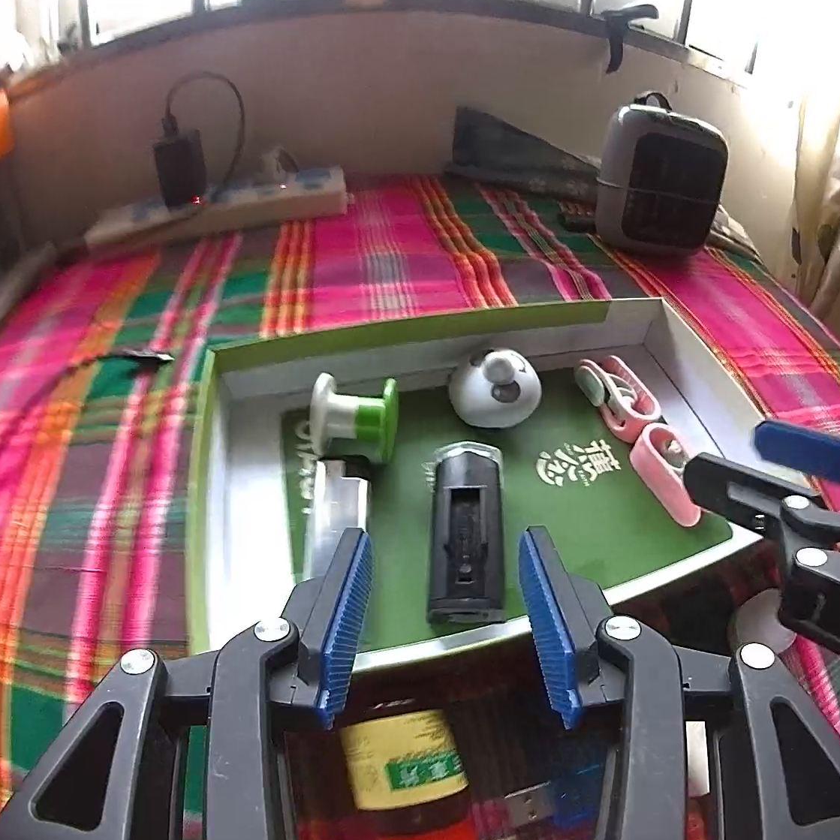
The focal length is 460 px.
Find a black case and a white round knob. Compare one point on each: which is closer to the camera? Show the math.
Black case: pixel (466, 534), depth ≈ 15.1 cm
White round knob: pixel (494, 399), depth ≈ 20.1 cm
Comparison: 15.1 < 20.1
Answer: black case
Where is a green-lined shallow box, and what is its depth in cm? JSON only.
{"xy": [413, 328], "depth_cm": 21.2}
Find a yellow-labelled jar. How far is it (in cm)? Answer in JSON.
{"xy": [406, 767], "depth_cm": 9.3}
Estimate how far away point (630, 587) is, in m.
0.16
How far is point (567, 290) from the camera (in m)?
0.31
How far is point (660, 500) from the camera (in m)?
0.19
